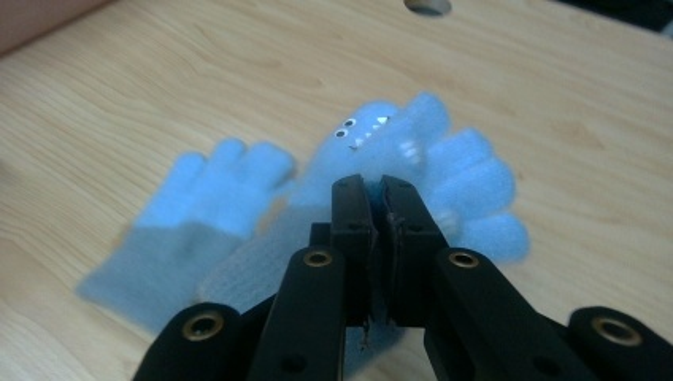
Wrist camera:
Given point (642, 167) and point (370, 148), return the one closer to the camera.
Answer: Point (370, 148)
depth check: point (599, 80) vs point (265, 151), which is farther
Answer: Point (599, 80)
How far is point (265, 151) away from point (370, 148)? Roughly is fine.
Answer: 0.13 m
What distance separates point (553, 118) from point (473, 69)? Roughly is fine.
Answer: 0.08 m
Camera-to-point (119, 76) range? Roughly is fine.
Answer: 0.28 m
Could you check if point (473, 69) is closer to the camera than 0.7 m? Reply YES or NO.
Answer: YES
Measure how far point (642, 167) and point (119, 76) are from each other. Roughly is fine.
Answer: 0.41 m
